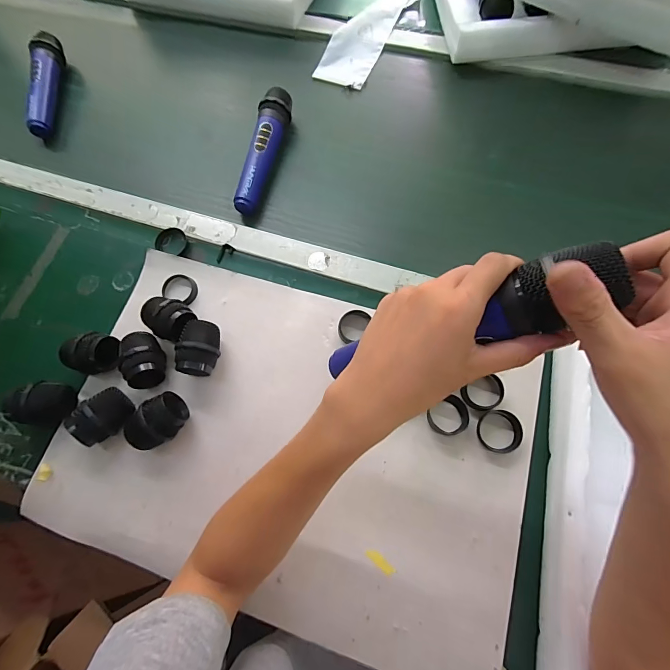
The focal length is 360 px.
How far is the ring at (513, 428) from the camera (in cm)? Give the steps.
Edges: (475, 431), (523, 431)
Actual size ≈ 5.0 cm
Apparent size = 523 - 475 = 48 px
Depth = focal length × actual size / apparent size = 360 × 5.0 / 48 = 37.5 cm
